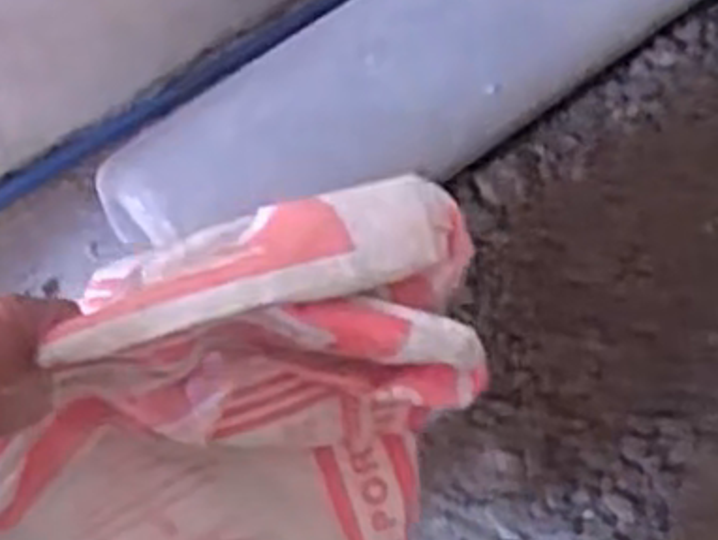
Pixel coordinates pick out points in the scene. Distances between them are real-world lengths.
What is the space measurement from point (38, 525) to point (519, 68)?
826mm

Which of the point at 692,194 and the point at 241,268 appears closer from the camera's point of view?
the point at 241,268

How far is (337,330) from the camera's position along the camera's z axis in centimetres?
81.3

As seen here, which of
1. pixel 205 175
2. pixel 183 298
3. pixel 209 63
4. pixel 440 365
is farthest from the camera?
pixel 209 63

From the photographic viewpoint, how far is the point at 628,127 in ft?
5.172

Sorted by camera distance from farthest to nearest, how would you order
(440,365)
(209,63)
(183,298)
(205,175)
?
(209,63) > (205,175) > (440,365) > (183,298)

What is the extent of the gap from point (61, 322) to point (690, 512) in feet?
2.859

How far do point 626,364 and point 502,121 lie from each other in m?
0.300

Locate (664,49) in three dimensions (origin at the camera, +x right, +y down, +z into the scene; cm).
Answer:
(37.0, -26.6, 164.5)

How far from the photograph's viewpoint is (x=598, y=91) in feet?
5.280

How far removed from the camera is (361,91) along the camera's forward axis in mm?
1428

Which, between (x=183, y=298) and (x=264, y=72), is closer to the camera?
(x=183, y=298)

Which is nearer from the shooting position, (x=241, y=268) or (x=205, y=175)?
(x=241, y=268)

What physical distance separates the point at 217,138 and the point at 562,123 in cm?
43.3

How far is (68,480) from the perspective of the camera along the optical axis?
826mm

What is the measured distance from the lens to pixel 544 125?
5.231ft

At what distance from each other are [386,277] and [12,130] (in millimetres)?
827

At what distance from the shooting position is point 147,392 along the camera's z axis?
0.818 meters

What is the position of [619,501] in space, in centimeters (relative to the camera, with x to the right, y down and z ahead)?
(27.5, 24.5, 141.4)

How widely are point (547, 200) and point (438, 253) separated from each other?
74.4cm

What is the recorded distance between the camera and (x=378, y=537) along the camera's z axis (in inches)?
39.81

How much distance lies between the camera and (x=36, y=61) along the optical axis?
1426 mm

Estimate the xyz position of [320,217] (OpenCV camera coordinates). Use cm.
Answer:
(-2.3, -3.1, 80.8)
